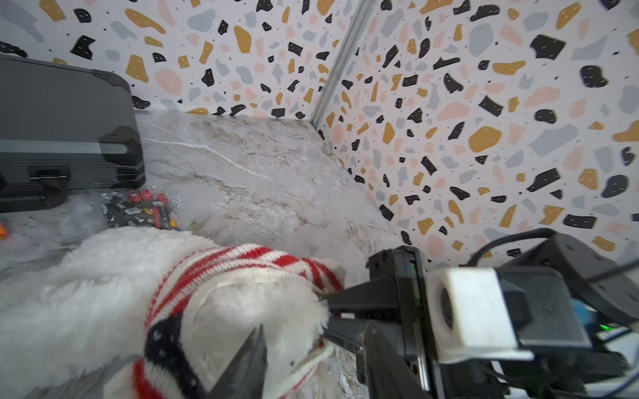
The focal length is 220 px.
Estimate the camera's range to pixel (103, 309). 154 millimeters
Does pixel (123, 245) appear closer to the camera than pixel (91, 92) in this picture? yes
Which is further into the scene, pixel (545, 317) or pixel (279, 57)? pixel (279, 57)
